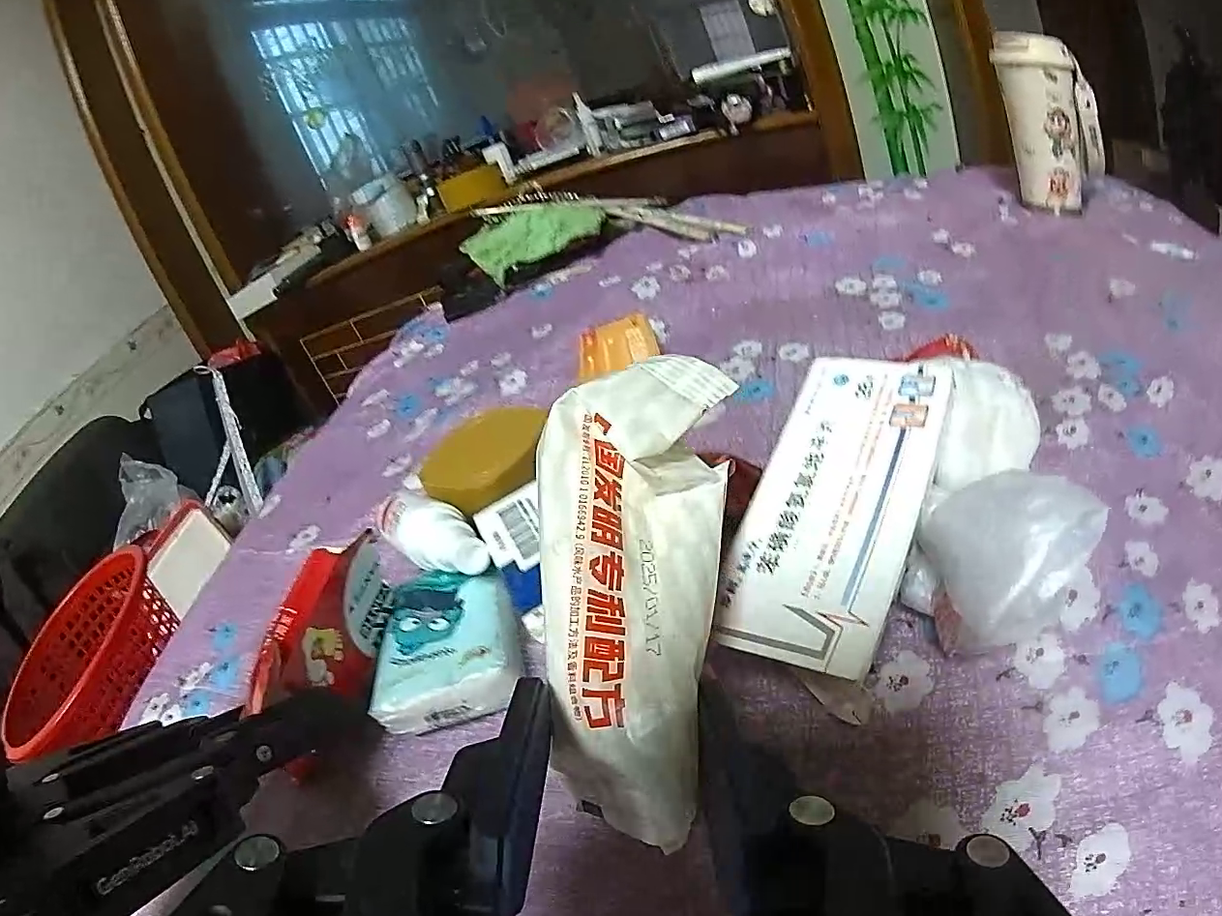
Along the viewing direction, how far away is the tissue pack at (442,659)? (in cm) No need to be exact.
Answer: 20
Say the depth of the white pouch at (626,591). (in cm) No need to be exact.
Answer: 12
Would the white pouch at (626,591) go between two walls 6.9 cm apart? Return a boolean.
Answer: True
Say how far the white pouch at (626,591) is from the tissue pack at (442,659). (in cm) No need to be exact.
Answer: 10
